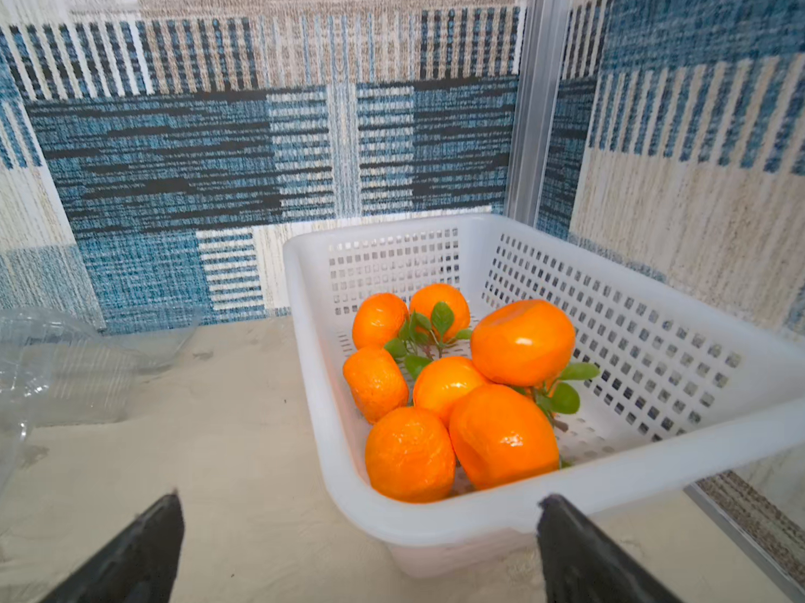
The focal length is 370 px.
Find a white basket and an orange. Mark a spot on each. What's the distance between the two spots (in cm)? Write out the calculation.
White basket: at (706, 394), depth ≈ 23.4 cm
Orange: at (409, 455), depth ≈ 22.0 cm
Gap across the image ≈ 19.5 cm
Depth gap = 23.4 − 22.0 = 1.4 cm
Total distance = √(gap across the image² + depth gap²) = √(19.5² + 1.4²) = 19.6 cm
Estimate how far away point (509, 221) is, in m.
0.417
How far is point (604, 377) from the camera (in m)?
0.299
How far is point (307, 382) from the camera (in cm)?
19.7
